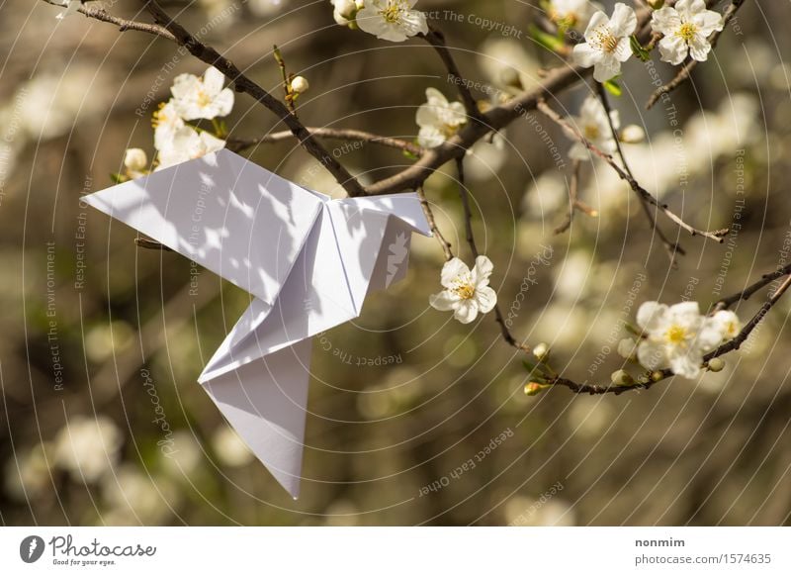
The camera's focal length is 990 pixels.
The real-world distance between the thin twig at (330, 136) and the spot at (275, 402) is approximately 9.9 centimetres.
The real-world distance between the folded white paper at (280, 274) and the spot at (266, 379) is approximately 4.1 centimetres.
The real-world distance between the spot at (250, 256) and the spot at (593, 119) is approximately 15.5 centimetres.
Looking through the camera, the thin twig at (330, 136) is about 36.0 centimetres away.
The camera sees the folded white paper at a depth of 34.5 centimetres.
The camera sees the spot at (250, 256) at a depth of 34.8 centimetres.
